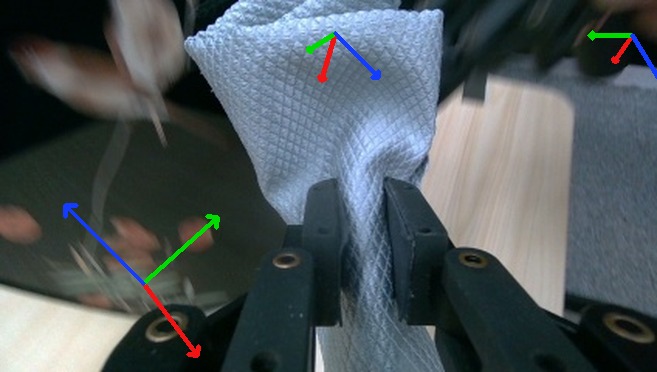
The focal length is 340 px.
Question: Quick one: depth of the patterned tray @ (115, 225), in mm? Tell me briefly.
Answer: I'd say 152 millimetres.

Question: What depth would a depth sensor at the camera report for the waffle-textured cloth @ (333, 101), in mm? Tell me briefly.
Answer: 90 millimetres or so.

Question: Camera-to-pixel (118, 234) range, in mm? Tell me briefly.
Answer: Somewhere near 156 millimetres.

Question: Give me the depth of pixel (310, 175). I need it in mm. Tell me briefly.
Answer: Around 98 millimetres.

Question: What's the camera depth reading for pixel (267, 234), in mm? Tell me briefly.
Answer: Maybe 180 millimetres.

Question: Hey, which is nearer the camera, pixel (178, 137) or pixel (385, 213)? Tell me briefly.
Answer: Pixel (385, 213) is closer.

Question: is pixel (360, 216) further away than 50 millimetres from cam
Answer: Yes

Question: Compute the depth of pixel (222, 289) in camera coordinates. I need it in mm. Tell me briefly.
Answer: Close to 206 millimetres.

